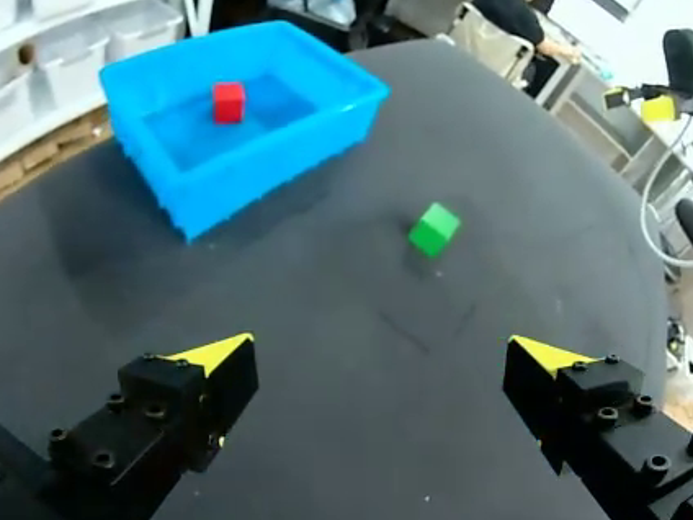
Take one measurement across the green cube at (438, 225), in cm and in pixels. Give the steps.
Physical size ≈ 4.5 cm
Edges: (418, 249), (451, 211)
Apparent size = sqrt((451 - 418)^2 + (249 - 211)^2) = 50 px
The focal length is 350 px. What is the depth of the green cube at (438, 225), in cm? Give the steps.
Depth = focal length * physical size / apparent size = 350 * 4.5 / 50 = 31.5 cm
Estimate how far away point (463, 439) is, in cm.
20.7
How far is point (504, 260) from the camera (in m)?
0.341
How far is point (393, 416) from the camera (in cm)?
20.3
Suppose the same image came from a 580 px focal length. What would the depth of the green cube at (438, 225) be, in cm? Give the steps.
Depth = focal length * physical size / apparent size = 580 * 4.5 / 50 = 52.2 cm
